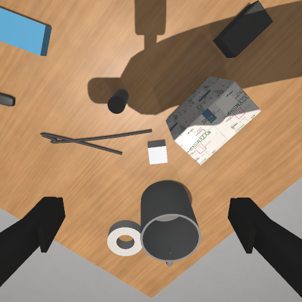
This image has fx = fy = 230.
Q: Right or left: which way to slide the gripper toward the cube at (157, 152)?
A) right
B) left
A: A)
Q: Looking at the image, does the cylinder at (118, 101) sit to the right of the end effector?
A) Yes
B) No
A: B)
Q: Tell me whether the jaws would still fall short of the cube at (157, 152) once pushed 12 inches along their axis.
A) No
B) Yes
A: A)
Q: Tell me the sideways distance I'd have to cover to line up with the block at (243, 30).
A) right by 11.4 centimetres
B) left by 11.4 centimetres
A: A)
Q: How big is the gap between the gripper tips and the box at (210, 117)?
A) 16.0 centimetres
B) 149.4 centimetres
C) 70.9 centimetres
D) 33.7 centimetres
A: A)
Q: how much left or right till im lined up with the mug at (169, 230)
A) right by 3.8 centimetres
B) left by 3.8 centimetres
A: A)
